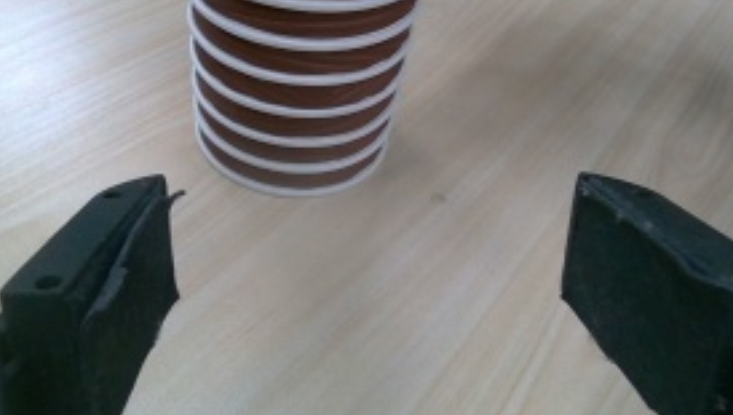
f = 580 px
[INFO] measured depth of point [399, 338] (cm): 20.6
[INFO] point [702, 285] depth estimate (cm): 7.4
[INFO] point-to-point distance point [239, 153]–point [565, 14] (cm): 25.3
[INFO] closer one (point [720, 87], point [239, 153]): point [239, 153]
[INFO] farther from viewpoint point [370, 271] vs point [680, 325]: point [370, 271]
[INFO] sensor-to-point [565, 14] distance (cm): 37.6
